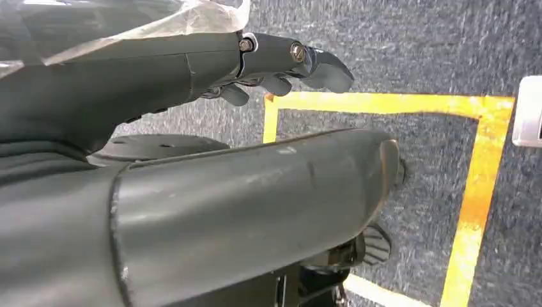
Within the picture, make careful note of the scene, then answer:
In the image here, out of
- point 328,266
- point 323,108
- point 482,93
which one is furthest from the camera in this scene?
point 323,108

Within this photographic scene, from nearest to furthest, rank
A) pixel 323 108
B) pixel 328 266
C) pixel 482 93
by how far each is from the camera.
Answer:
pixel 328 266 → pixel 482 93 → pixel 323 108

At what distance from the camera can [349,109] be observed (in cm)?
63.9

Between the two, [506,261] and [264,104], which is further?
[264,104]

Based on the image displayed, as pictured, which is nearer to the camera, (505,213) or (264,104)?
(505,213)

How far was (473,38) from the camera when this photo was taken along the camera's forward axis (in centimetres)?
49.8

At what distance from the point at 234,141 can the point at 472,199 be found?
62.3 centimetres

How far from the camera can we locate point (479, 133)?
0.508m

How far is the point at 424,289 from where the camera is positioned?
59.1 centimetres

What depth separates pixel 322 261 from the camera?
0.243m

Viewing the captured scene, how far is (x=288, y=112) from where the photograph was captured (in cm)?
73.2

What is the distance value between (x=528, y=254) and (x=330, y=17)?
619 millimetres

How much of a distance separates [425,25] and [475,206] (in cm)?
36.7

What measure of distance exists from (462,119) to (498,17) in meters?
0.182

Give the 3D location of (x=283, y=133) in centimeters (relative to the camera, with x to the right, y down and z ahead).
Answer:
(2.0, -6.0, 74.8)

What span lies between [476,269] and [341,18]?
60.0 centimetres

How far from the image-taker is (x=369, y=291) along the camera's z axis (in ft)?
2.167

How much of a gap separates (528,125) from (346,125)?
0.325m

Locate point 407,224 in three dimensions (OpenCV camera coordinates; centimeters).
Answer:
(28.7, 15.2, 59.5)

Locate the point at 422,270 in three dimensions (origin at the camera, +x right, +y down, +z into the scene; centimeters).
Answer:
(31.8, 24.9, 58.8)

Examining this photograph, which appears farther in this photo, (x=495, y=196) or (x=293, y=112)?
(x=293, y=112)

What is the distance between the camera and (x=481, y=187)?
0.515 m

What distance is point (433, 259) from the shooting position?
575 mm
